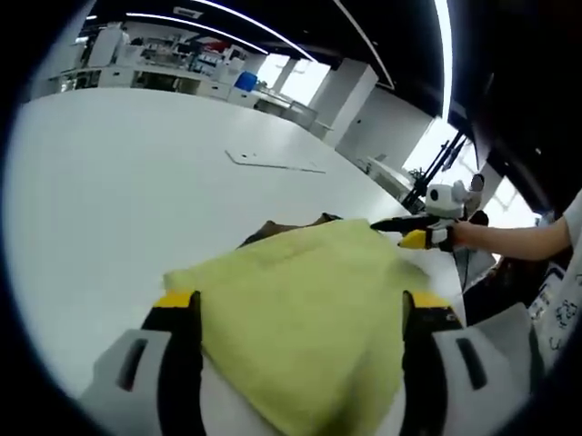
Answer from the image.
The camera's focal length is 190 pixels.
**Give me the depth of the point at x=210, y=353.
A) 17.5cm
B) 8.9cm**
B

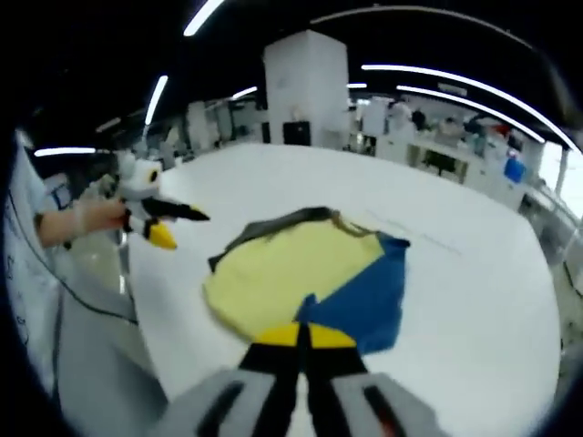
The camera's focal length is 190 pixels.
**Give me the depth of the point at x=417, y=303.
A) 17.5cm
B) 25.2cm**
B

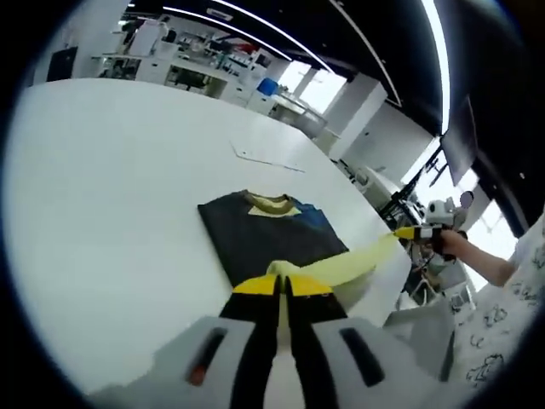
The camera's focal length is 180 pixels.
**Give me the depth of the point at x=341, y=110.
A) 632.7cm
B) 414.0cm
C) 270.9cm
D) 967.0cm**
B

